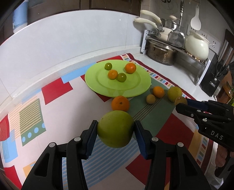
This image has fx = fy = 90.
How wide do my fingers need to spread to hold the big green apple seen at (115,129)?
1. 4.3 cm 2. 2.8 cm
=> 1.
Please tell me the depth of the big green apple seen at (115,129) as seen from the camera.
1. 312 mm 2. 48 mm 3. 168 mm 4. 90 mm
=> 4.
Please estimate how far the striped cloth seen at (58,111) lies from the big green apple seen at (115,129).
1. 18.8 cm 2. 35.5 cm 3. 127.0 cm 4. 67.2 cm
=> 1.
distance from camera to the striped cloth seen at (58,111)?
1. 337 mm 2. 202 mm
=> 2.
